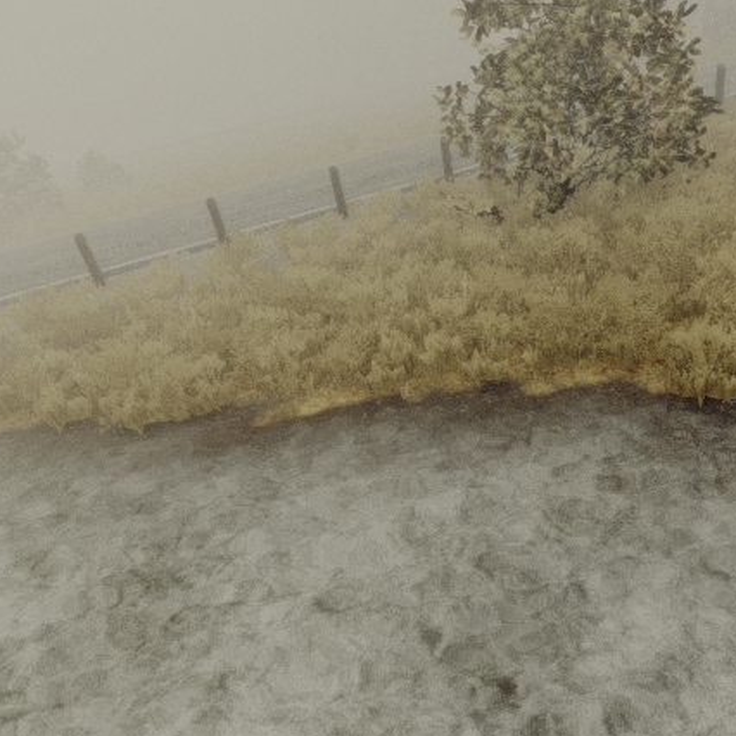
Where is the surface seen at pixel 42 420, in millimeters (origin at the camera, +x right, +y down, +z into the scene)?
(-3902, 641, 6772)

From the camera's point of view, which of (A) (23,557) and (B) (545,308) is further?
(B) (545,308)

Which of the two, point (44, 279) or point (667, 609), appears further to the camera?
point (44, 279)

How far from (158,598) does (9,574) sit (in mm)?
1536

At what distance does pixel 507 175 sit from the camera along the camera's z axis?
10.2 meters

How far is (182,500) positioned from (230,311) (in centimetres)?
350

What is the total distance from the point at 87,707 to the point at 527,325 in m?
4.56

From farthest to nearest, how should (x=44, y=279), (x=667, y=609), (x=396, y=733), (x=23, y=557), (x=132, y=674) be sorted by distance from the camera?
(x=44, y=279) > (x=23, y=557) > (x=132, y=674) > (x=667, y=609) > (x=396, y=733)

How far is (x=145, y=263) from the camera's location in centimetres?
1188

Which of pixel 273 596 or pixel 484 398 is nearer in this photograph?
pixel 273 596

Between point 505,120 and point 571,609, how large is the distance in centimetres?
672

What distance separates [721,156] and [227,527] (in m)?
10.0

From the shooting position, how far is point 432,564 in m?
3.66

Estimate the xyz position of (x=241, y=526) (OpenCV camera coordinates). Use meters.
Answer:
(-1.01, 1.27, 4.42)

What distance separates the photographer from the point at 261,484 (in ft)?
15.7

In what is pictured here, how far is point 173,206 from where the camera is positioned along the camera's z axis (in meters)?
17.8

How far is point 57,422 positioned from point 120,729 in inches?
163

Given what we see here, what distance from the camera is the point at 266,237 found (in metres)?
12.0

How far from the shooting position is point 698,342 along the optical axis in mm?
4330

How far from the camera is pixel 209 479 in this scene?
503 cm

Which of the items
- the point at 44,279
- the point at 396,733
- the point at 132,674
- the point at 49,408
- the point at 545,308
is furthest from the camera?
the point at 44,279

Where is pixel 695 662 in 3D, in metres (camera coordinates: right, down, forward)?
(1.69, 1.52, 2.74)

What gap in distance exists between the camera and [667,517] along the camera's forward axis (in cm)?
353
